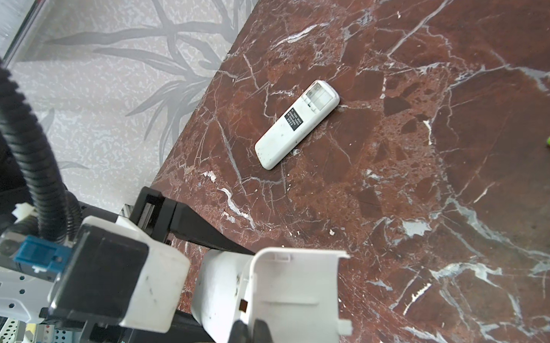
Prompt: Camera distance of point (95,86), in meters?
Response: Its depth is about 0.564m.

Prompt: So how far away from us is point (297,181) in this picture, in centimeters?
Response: Depth: 34.5cm.

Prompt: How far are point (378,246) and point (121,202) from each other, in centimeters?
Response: Roughly 68.7cm in a straight line.

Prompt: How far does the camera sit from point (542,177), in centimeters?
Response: The depth is 21.0cm.

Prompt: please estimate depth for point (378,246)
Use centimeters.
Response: Depth: 25.3cm.

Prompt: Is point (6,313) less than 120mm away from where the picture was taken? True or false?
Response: false

